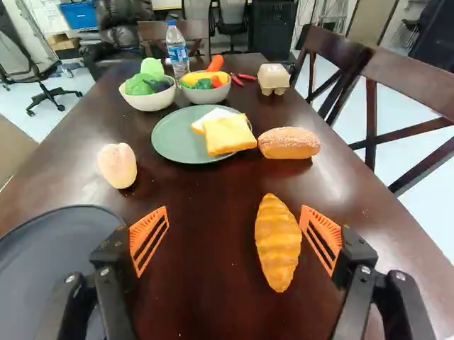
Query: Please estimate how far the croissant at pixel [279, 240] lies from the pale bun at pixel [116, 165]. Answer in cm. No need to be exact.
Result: Close to 31 centimeters.
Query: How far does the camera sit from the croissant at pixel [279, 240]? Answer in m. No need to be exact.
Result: Around 0.22 meters.
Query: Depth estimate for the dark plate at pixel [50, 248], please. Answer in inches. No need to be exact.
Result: 10 inches or so.
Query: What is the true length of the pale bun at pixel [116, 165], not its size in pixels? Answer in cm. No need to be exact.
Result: Maybe 9 centimeters.
